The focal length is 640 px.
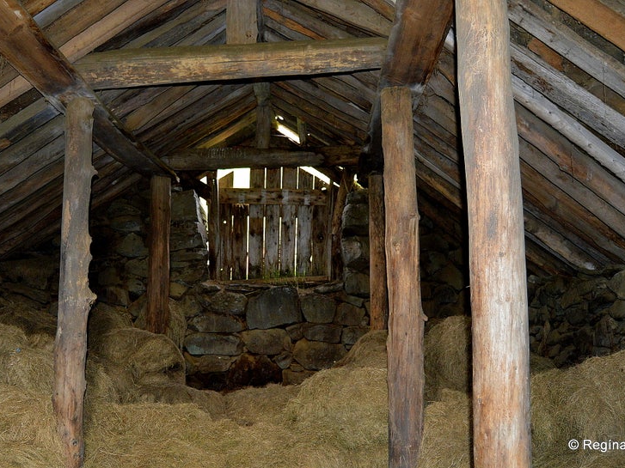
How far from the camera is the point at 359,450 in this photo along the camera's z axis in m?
4.37

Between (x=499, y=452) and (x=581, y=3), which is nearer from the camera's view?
(x=499, y=452)

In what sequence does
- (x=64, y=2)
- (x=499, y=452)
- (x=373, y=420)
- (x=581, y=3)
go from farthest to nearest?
1. (x=373, y=420)
2. (x=64, y=2)
3. (x=581, y=3)
4. (x=499, y=452)

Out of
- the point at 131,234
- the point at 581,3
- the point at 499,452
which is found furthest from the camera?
the point at 131,234

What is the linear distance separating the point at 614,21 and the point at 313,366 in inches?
221

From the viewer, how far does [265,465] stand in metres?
4.14

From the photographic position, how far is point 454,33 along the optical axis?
3.70 metres

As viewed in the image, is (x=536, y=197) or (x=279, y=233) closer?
(x=536, y=197)

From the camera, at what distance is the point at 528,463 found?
224 cm

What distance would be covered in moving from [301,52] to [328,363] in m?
4.60

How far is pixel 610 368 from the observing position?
408cm

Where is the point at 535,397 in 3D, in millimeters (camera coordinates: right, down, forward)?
(1427, 1047, 4117)

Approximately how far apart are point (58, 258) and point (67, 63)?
3.97 metres

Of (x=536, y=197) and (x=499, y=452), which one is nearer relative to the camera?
(x=499, y=452)

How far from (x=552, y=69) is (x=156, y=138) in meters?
3.74

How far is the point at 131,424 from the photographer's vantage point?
14.9 ft

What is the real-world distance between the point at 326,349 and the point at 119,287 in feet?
8.58

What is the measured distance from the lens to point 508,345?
2269 mm

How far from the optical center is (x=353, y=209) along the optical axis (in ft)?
26.3

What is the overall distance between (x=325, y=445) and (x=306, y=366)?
350 centimetres

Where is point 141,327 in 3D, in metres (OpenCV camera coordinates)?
(-1.95, 1.07, 7.27)

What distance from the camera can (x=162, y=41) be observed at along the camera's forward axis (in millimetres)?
4785

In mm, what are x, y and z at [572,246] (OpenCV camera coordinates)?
(2130, 99, 5273)
